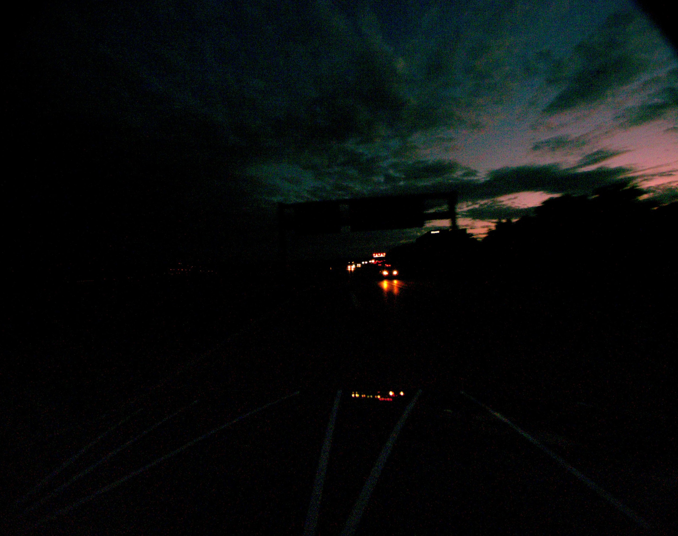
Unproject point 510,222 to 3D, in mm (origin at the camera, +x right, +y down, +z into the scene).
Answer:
(40043, -11273, 55985)

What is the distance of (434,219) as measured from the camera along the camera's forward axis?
2887 centimetres

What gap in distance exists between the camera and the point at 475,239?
75.1 metres

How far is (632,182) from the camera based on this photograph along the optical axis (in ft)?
109

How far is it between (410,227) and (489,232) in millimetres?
44327

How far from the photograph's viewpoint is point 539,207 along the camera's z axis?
146ft

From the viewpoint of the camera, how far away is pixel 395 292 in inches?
583

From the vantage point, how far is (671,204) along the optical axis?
29582 mm

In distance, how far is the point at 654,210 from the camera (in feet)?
96.6

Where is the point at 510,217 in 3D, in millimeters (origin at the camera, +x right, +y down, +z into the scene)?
(40053, -12545, 56102)

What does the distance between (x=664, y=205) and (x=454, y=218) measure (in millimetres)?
32596

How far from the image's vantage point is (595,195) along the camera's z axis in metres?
35.4

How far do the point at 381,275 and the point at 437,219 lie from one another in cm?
1021

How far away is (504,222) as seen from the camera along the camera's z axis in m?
61.2

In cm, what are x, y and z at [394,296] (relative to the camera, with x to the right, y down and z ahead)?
(299, 142, 1311)
